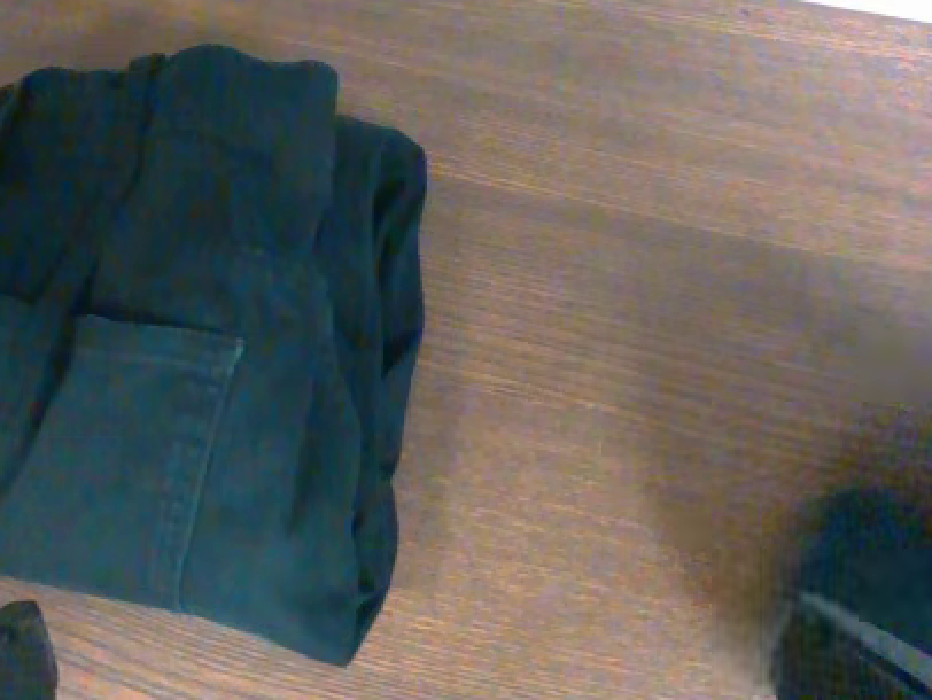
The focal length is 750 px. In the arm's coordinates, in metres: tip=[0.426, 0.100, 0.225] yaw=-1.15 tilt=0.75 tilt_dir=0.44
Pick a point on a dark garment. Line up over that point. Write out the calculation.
Dark garment: pixel (74, 350)
Where the gripper would land: (427, 610)
Gap right in the image ≈ -0.120 m
Gap up in the image ≈ 0.085 m
Image right, in the arm's axes = (cos(yaw), sin(yaw)) = (cos(-1.15), sin(-1.15)) = (0.408, -0.913)
Image up, in the arm's axes = (-sin(yaw), cos(yaw)) = (0.913, 0.408)
Move = gap right × image right + gap up × image up = -0.120 × (0.408, -0.913) + 0.085 × (0.913, 0.408) = (0.029, 0.144) m
Goal = tip + move = (0.426, 0.100) + (0.029, 0.144) = (0.455, 0.244) m
Distance to move = √(0.029² + 0.144²) = 0.147 m
Lined up before moving (within 0.02 m)? 0.147 ≥ 0.02, so no
